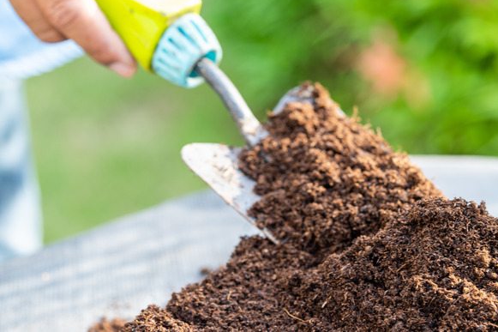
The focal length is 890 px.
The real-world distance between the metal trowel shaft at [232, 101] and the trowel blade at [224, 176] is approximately 5.3 cm.
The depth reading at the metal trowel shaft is 59.1 cm.
